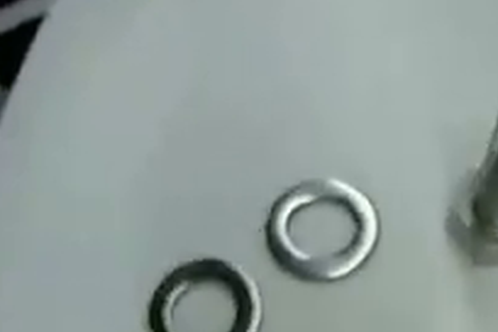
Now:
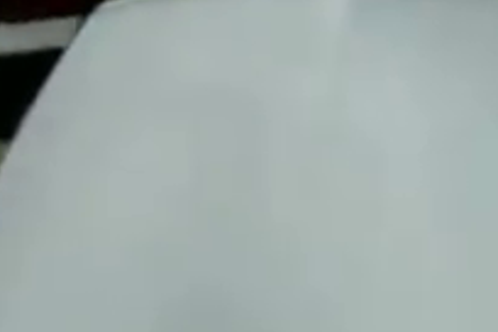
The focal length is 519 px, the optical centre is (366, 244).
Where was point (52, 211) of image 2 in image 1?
[88, 71]
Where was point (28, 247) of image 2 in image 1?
[66, 108]
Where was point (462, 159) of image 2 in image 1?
out of view
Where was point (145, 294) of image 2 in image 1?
[206, 105]
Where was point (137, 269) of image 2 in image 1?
[194, 88]
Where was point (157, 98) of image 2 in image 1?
out of view
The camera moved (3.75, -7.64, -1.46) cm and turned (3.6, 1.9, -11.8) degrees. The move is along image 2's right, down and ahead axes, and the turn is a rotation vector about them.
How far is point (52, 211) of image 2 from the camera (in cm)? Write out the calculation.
Match in image 1: (88, 71)
Lens distortion: too large to triangulate
Estimated depth ≈ 22.4 cm
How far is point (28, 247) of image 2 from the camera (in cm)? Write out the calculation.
Match in image 1: (66, 108)
Lens distortion: too large to triangulate
Estimated depth ≈ 21.2 cm
